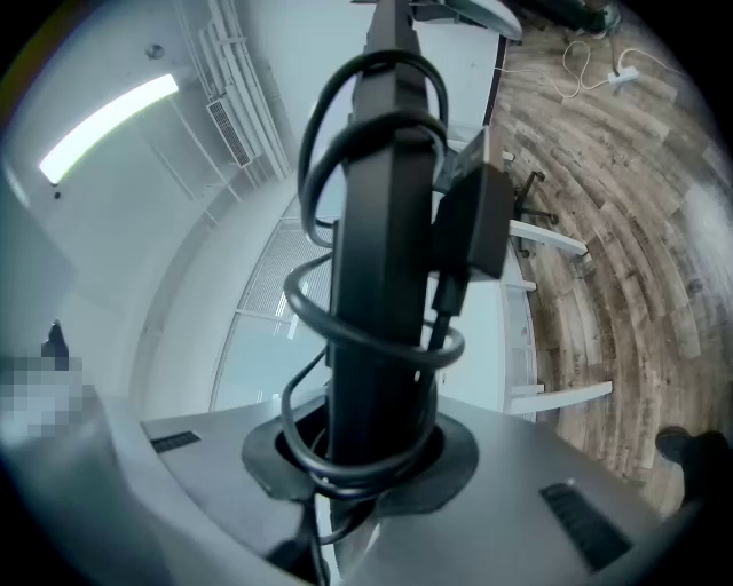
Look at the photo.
Prompt: distance camera the spot at (x=252, y=302)
Response: That's 4.2 ft.

Prompt: How far is the spot at (x=220, y=291) from me, looking through this camera?
Response: Around 4.3 ft.

Prompt: What's the z-distance of the spot at (x=210, y=271) from the camera?
Response: I'd estimate 4.7 ft.

Prompt: the depth at the spot at (x=252, y=166)?
Response: It's about 5.8 ft away.

